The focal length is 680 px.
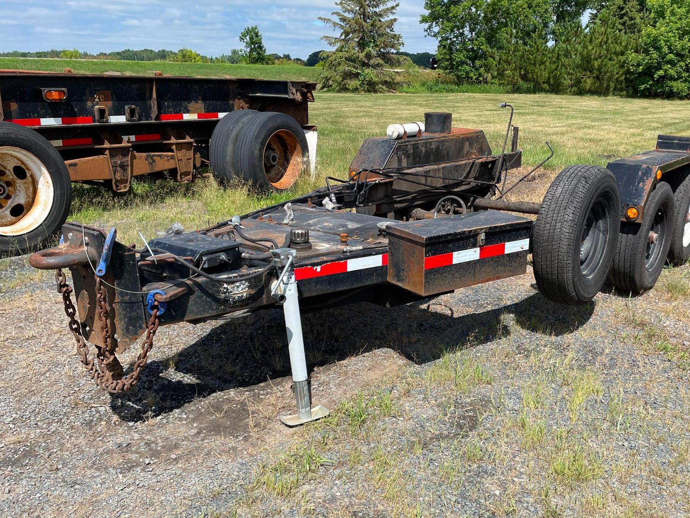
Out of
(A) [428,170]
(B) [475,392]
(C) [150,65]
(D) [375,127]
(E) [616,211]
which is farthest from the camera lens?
(C) [150,65]

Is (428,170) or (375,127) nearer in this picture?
(428,170)

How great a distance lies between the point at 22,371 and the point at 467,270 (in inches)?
107

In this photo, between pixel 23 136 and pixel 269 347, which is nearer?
pixel 269 347

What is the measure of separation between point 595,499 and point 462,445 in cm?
64

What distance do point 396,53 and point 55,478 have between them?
4556 cm

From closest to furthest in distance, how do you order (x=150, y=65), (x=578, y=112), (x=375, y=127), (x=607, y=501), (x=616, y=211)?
(x=607, y=501)
(x=616, y=211)
(x=375, y=127)
(x=578, y=112)
(x=150, y=65)

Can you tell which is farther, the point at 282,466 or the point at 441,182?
the point at 441,182

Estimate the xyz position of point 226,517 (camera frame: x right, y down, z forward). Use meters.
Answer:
(-0.47, 1.03, 2.72)

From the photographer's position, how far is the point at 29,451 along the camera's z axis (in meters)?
3.25

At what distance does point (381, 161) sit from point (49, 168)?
125 inches

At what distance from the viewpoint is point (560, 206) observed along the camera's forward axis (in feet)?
13.1

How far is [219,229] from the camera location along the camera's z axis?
4360 millimetres

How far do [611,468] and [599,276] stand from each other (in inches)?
64.0

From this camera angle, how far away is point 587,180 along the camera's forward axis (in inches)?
162

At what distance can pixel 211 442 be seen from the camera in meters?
3.29

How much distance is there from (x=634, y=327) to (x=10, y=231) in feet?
17.4

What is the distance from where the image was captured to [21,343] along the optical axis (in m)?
4.52

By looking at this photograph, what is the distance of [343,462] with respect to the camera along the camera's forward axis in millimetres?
3098

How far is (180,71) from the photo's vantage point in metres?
53.6

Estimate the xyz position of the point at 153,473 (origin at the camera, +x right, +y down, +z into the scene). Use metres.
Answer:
(-0.85, 0.95, 3.03)

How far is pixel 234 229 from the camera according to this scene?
4.25 metres

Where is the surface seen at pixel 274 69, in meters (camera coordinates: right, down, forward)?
(-6.56, -17.73, 63.45)
